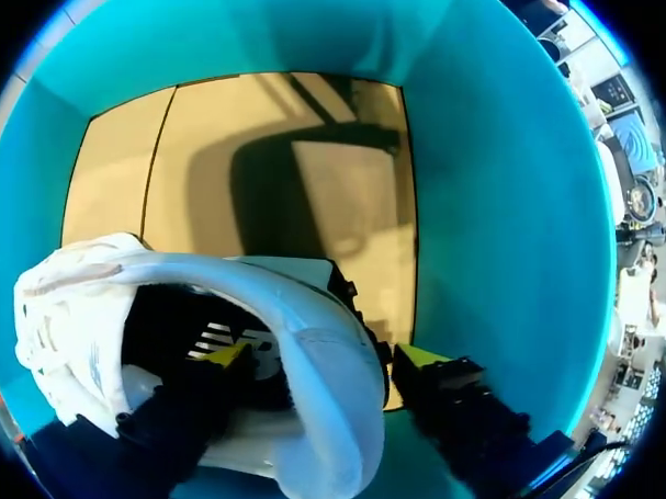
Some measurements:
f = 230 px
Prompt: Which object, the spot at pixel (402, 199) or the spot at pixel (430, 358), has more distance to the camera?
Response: The spot at pixel (402, 199).

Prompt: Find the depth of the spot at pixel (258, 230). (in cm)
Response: 14.9 centimeters.

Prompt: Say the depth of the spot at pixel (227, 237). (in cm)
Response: 14.6 centimeters.

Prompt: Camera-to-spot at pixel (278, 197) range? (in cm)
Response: 15.2 centimeters.

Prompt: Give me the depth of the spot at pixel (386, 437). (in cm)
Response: 11.8 centimeters.

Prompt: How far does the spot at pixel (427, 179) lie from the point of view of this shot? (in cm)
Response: 15.0 centimeters.

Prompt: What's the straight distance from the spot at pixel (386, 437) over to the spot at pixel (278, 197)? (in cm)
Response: 18.4 centimeters.

